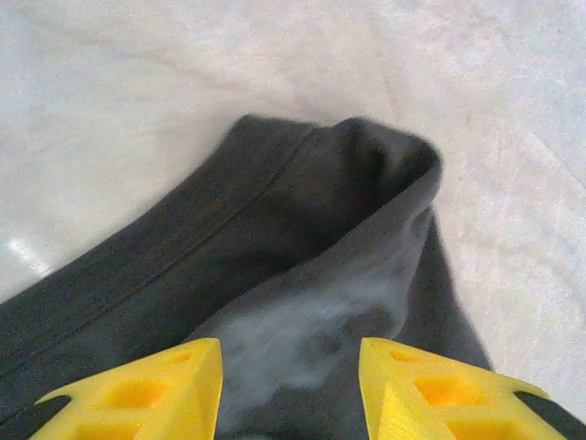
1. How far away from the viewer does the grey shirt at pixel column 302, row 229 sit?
Roughly 15.1 centimeters from the viewpoint.
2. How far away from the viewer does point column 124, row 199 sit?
Roughly 14.3 centimeters from the viewpoint.
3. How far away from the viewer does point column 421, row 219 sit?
Roughly 13.9 centimeters from the viewpoint.
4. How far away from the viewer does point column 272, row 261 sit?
Roughly 15.6 centimeters from the viewpoint.
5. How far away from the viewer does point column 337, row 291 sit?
Roughly 13.2 centimeters from the viewpoint.
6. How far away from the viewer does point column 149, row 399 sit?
Roughly 7.2 centimeters from the viewpoint.
